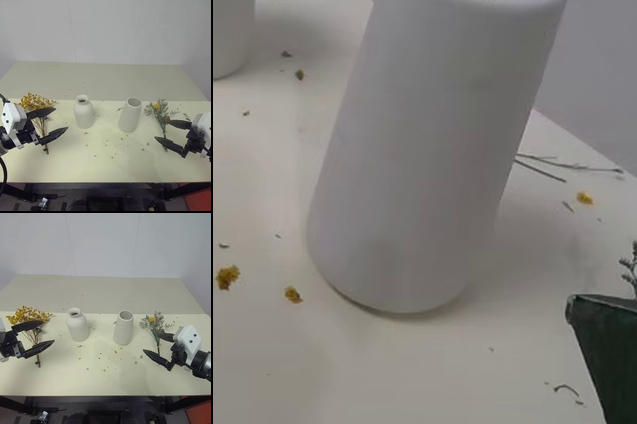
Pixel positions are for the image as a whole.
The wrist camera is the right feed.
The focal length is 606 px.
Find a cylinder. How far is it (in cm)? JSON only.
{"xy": [439, 131], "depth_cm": 19.5}
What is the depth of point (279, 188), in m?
0.30
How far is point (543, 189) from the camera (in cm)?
33.3
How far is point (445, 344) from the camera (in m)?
0.26
